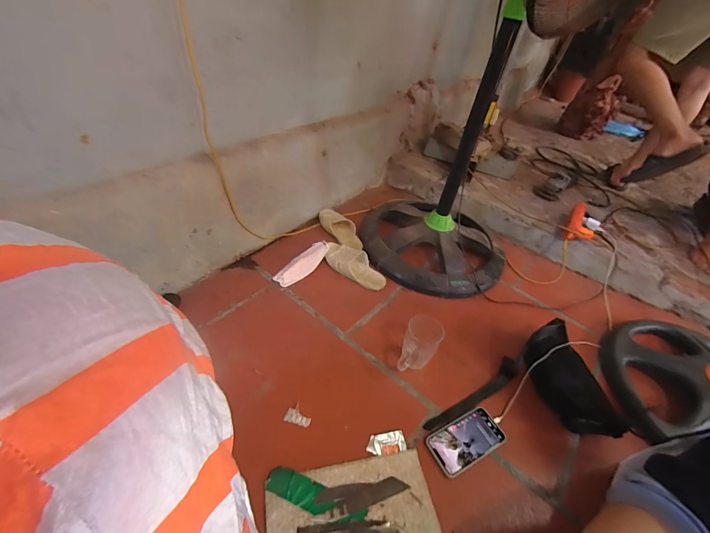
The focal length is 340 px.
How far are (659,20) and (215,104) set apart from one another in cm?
143.1

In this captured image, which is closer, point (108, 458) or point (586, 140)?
point (108, 458)

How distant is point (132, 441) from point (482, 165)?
1.47 metres

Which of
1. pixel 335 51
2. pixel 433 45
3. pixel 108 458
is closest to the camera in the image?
pixel 108 458

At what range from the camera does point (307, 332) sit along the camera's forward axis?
81.6cm

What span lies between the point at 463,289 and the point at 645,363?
17.63 inches

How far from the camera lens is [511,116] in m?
2.15

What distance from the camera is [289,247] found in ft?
3.39

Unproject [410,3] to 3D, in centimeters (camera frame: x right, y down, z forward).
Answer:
(19.2, -90.0, 117.7)

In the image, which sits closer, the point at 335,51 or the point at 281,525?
the point at 281,525

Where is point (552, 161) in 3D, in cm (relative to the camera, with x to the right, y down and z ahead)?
(95.3, -50.6, 165.1)

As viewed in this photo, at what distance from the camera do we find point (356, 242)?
1064mm

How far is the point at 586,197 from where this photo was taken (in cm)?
137.5

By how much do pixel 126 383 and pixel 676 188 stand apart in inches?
86.93

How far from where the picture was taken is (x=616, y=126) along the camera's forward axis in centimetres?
210.2

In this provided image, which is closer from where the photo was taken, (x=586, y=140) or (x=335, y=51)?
(x=335, y=51)

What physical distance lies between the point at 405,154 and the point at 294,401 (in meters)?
1.07

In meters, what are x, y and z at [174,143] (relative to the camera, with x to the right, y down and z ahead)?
(-0.380, -0.259, 0.721)

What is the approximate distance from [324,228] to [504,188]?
2.414ft

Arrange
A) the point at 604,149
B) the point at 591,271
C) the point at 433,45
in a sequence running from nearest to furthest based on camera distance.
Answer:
the point at 591,271
the point at 433,45
the point at 604,149

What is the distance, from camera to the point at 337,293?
3.042 ft

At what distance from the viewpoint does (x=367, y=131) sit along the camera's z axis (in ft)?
3.83

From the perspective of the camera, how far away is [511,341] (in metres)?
0.86
